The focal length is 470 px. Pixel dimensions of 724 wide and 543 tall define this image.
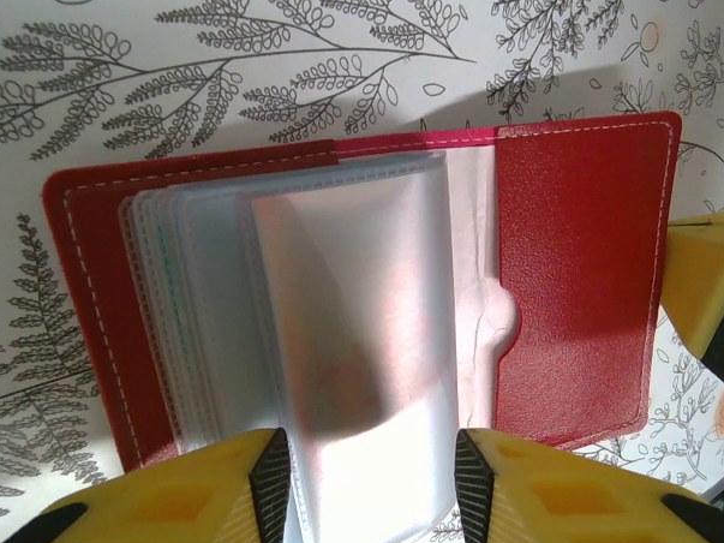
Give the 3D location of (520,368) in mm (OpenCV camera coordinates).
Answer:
(47, 29, 137)

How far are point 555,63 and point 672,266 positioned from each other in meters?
0.070

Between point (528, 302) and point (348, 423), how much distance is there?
61 mm

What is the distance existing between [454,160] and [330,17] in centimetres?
4.3

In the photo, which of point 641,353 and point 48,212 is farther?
point 641,353

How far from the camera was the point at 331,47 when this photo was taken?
0.343ft

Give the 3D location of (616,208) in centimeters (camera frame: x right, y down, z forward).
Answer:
(7.2, -1.8, 13.1)

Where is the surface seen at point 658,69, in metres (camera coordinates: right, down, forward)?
(0.100, -0.068, 0.157)

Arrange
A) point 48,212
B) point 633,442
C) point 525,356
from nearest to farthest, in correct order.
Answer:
point 48,212 → point 525,356 → point 633,442

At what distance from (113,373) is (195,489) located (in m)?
0.037

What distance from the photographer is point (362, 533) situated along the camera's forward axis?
4.69 inches

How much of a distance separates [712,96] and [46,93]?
212mm

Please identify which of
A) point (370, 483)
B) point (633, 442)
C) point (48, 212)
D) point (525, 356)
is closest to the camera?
point (48, 212)

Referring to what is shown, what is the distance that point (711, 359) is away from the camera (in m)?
0.128

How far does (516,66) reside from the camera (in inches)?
5.08

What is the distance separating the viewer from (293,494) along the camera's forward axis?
0.358 feet

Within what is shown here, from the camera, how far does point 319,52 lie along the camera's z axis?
103 mm

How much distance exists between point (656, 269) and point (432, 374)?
3.18 inches

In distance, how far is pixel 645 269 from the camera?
141 mm

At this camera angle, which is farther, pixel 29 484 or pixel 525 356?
pixel 525 356

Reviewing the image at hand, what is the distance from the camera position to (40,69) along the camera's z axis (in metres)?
0.082

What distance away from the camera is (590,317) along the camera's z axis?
0.458 feet

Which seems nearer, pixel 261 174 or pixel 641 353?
pixel 261 174
